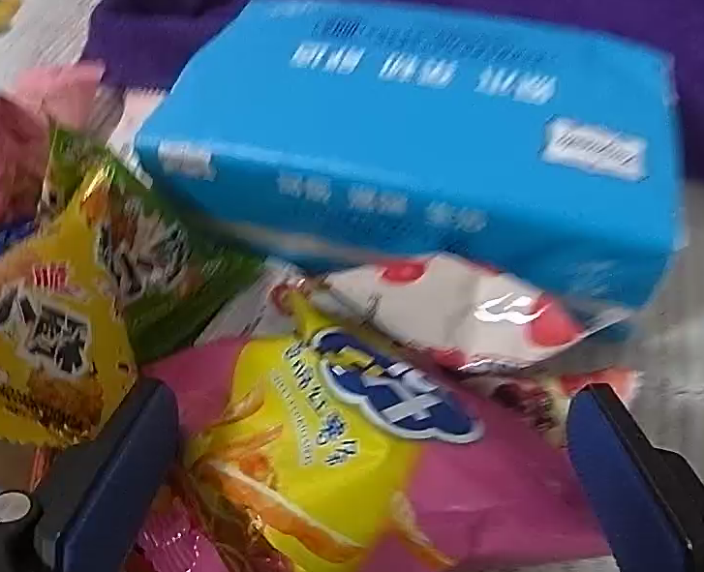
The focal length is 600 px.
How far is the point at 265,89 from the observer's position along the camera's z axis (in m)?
0.17

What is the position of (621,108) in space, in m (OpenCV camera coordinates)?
(0.075, -0.048, 0.150)

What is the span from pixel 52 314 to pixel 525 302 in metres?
0.10

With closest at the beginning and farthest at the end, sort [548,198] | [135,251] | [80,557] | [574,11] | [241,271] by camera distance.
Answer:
[80,557], [548,198], [135,251], [241,271], [574,11]

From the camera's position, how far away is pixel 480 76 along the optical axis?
160 millimetres

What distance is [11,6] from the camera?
364 millimetres

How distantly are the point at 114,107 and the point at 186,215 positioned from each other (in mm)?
118

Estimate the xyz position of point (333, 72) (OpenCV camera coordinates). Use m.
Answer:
(-0.006, -0.062, 0.167)

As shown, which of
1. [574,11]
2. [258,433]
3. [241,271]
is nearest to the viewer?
[258,433]

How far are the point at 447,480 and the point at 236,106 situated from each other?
0.12m

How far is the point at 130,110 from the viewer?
0.23 m

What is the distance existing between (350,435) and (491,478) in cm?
2.6

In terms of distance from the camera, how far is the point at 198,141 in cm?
16.2

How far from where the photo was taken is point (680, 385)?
163 millimetres

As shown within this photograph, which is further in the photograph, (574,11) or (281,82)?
(574,11)

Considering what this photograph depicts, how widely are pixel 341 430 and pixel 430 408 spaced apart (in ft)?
0.05

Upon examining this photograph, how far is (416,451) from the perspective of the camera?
0.10m

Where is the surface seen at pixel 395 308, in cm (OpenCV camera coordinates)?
(0.9, 0.5, 12.8)

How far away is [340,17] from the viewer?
18.4 cm

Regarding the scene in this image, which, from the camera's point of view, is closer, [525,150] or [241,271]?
[525,150]

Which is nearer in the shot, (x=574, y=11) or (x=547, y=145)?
(x=547, y=145)

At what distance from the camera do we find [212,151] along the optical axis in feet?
0.53

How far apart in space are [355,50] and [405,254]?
6.4 centimetres
